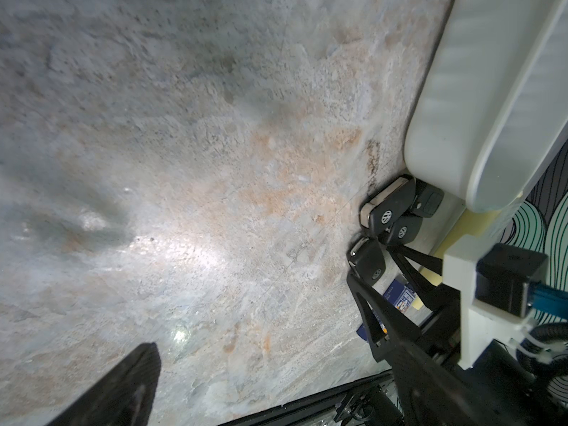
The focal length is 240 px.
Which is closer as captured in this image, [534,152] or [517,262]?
[517,262]

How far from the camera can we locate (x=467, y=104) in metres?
0.162

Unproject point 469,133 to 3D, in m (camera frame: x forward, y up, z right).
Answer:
(0.161, 0.048, 0.119)

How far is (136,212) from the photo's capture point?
0.112m

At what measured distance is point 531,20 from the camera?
13.7cm

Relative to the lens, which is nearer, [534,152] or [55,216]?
[55,216]

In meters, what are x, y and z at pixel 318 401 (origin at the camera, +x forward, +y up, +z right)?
(0.366, -0.269, 0.052)

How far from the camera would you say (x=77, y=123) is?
0.088 meters

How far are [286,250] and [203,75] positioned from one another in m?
0.121

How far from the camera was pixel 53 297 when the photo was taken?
0.347 feet

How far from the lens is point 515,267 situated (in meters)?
0.160

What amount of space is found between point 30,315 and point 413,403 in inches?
6.34

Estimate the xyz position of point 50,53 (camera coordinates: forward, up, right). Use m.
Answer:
(0.077, 0.050, -0.078)

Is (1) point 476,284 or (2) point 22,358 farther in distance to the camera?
(1) point 476,284

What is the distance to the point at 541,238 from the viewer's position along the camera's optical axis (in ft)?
2.098

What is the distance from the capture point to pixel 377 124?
7.33 inches

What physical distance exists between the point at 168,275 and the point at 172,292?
1.3cm

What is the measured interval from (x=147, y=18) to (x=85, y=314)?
0.129 m

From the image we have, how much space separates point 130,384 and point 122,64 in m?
0.105

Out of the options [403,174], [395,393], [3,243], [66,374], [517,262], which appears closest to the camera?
[3,243]

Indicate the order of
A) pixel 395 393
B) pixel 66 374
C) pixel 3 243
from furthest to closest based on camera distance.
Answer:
pixel 395 393 → pixel 66 374 → pixel 3 243

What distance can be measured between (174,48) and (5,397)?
6.84 inches

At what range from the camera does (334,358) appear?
1.093 ft
